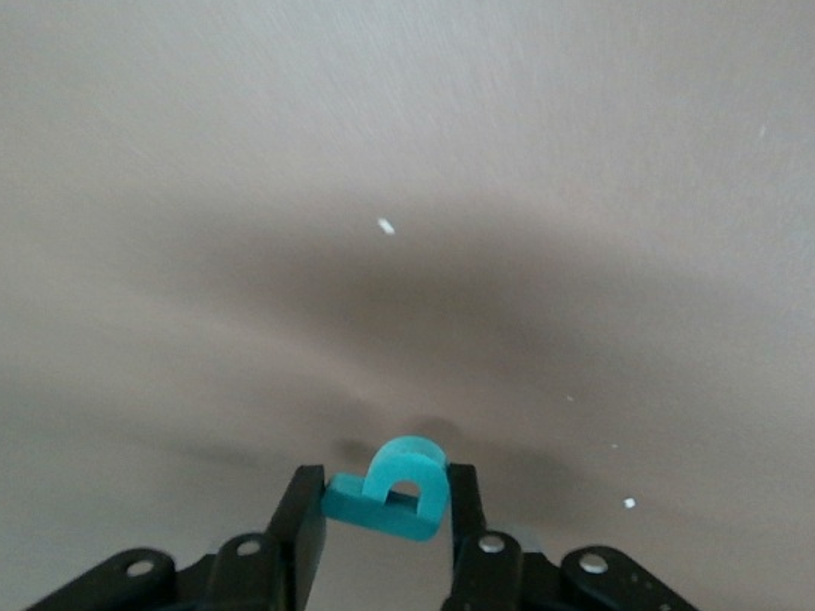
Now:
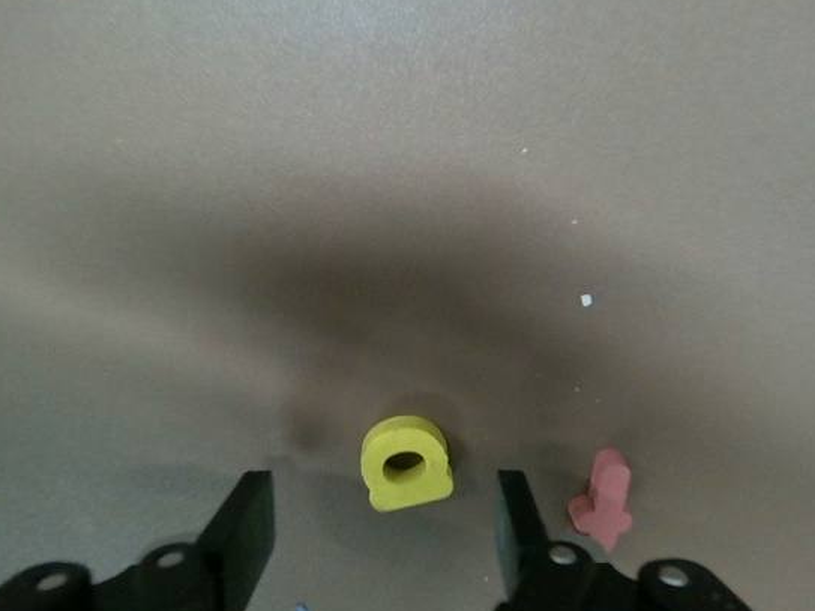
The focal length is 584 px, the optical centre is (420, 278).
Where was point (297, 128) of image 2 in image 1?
[389, 395]
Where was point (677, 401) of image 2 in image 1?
[716, 577]
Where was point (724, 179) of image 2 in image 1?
[736, 403]
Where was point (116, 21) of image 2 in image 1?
[253, 333]
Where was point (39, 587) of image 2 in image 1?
on the gripper
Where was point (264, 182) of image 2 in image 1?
[366, 434]
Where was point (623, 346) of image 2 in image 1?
[663, 536]
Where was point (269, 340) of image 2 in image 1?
[373, 548]
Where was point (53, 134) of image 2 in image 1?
[208, 412]
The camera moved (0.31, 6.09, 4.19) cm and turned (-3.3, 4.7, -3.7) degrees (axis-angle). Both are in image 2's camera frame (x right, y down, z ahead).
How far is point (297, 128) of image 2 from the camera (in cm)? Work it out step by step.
Same point in image 1: (389, 395)
Lens distortion: small
With the camera's turn undone = (389, 395) rotated by (3.3, -4.7, 3.7) degrees = (335, 357)
Parallax in y = 357 - 128 = 229 px
Pixels from centre = 357 - 278 = 79 px
Depth = (focal length × move down - pixels from centre × move ahead) / parallax = (584 × 6.09 - 79 × 4.19) / 229 = (3556.56 - 331.01) / 229 = 3225.55 / 229 = 14.1 cm
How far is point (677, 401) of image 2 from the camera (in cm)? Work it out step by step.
Same point in image 1: (716, 577)
Lens distortion: small
With the camera's turn undone = (716, 577) rotated by (3.3, -4.7, 3.7) degrees = (634, 542)
Parallax in y = 542 - 401 = 141 px
Pixels from centre = 542 - 278 = 264 px
Depth = (focal length × move down - pixels from centre × move ahead) / parallax = (584 × 6.09 - 264 × 4.19) / 141 = (3556.56 - 1106.16) / 141 = 2450.4 / 141 = 17.4 cm
